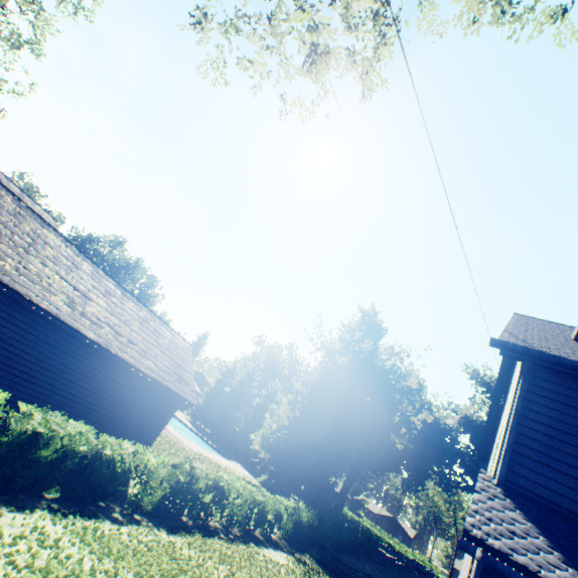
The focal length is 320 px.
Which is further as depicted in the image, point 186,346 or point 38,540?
point 186,346

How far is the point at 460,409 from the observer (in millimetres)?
48676

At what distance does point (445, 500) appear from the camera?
6958cm

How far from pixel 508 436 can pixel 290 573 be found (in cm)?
1234

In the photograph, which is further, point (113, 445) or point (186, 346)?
point (186, 346)

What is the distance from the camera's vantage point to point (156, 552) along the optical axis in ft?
27.7

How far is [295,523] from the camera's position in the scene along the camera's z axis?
20.8 m

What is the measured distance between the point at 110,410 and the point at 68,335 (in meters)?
3.60

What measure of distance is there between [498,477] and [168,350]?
13.8 m

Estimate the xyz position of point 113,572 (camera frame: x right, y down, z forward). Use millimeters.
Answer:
(-3424, 5524, 6569)

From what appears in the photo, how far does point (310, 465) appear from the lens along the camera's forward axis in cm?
3440

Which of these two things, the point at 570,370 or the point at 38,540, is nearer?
the point at 570,370

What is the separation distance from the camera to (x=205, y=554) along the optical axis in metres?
10.3

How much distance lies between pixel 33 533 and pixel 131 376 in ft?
22.2

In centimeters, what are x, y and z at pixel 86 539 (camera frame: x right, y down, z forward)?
(-435, 536, 722)

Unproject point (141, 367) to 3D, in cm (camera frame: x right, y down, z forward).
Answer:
(-586, 308, 1307)

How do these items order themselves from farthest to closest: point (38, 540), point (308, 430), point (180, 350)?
1. point (308, 430)
2. point (180, 350)
3. point (38, 540)

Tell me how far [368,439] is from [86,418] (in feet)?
168

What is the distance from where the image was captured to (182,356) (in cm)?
1665

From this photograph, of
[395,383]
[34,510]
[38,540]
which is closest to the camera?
[38,540]

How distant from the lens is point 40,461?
8.22 metres

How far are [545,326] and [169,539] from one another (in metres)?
13.1

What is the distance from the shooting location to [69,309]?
1086cm
